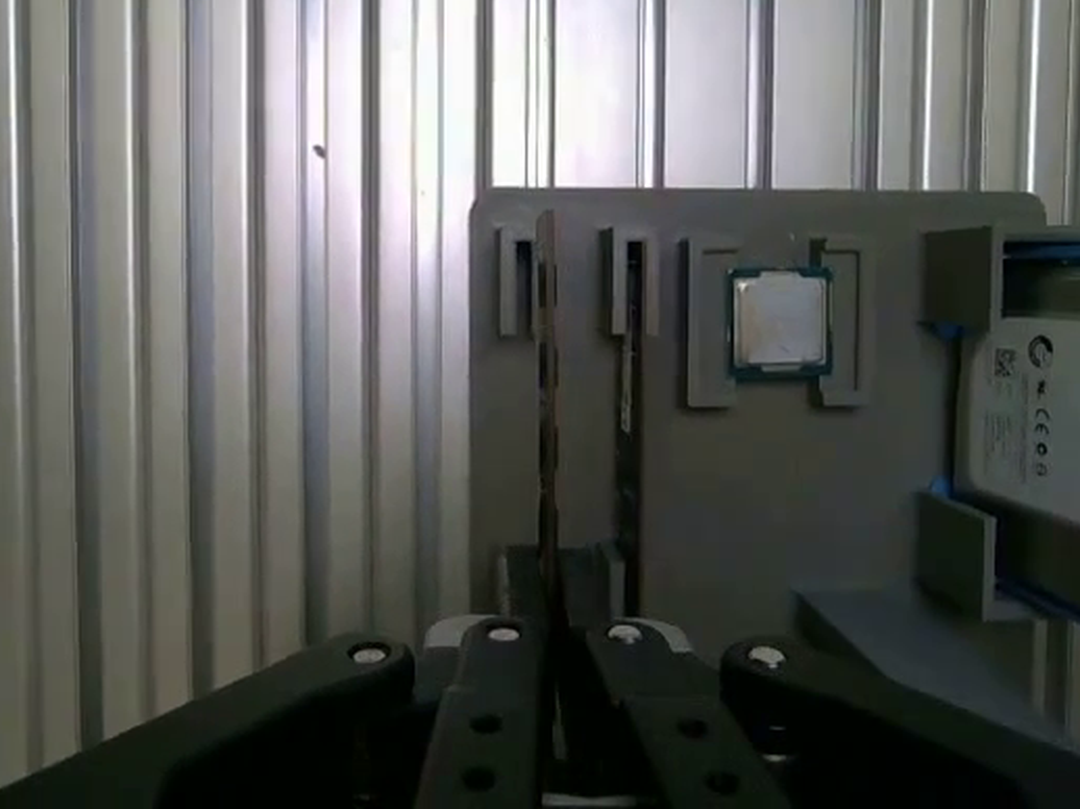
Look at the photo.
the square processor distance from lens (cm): 27.5
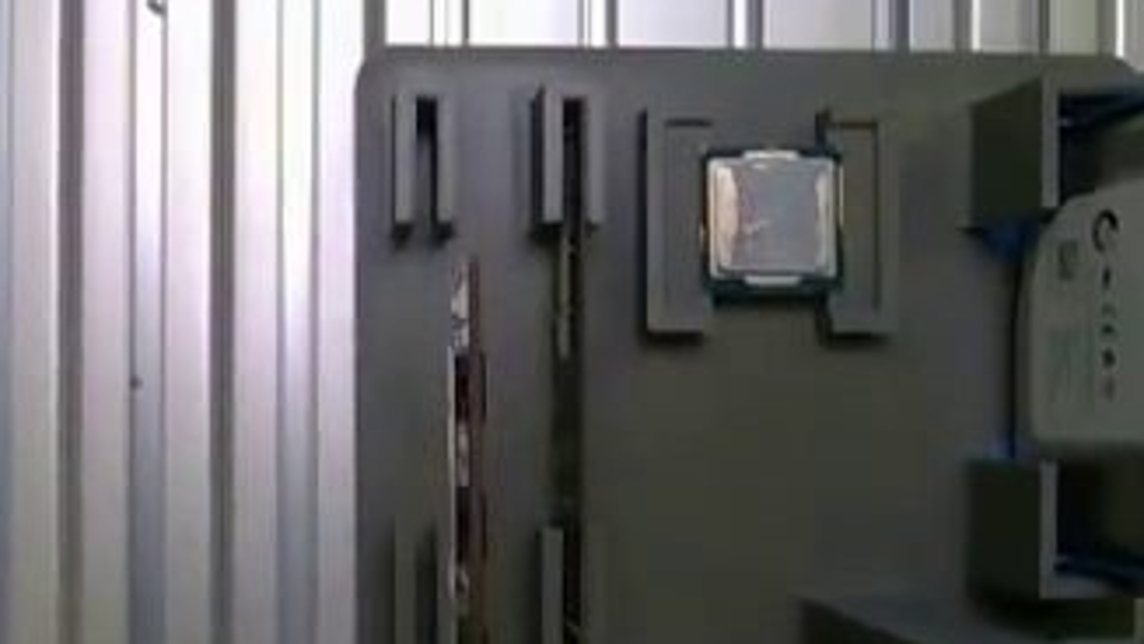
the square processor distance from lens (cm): 34.5
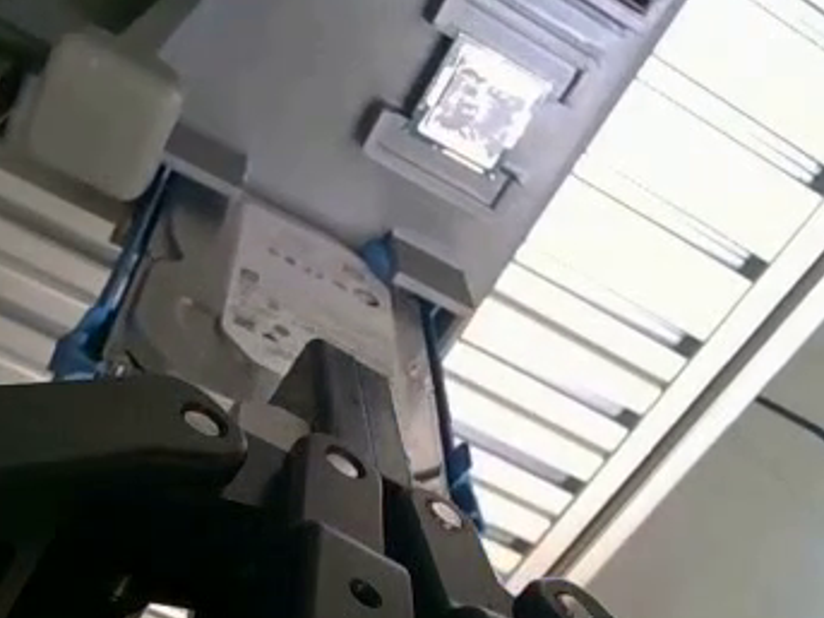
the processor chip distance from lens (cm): 32.2
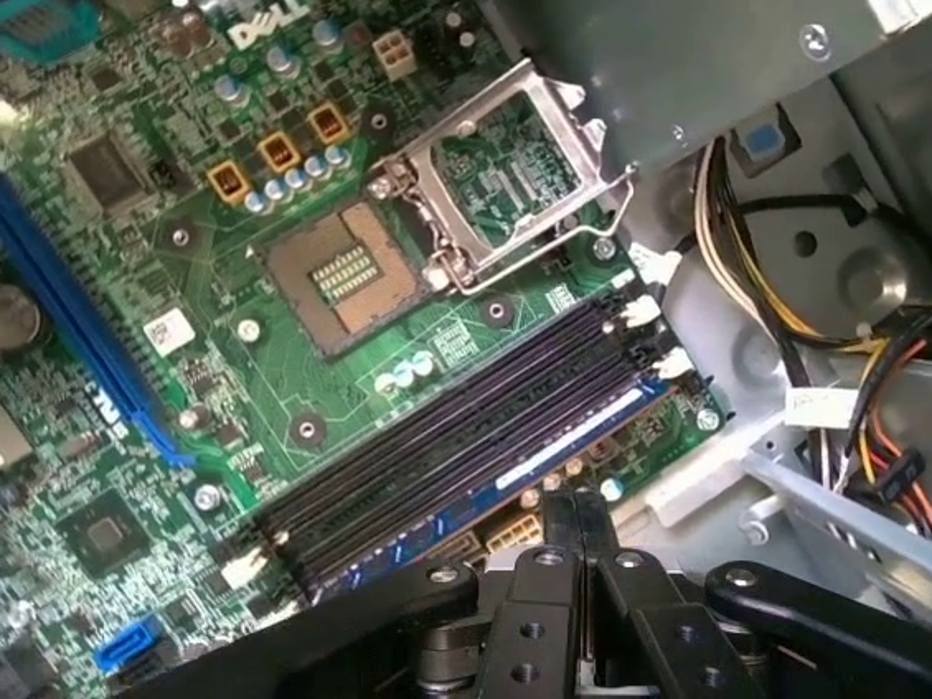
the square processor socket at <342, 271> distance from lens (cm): 21.8
